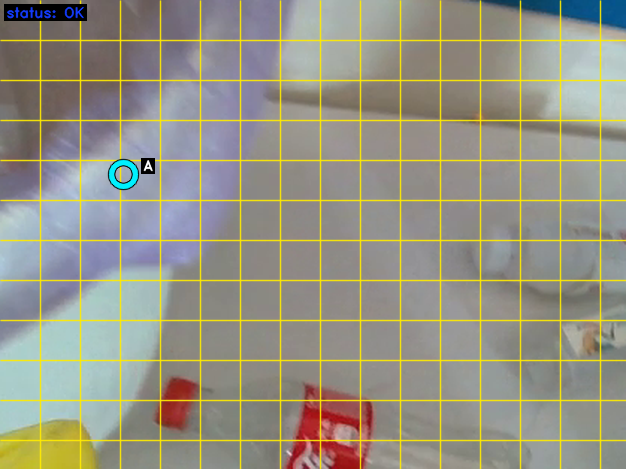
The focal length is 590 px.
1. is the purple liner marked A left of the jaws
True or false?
true
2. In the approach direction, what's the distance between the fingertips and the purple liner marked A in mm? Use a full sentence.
The gripper's remaining advance to be level with the purple liner marked A is 53 millimeters.
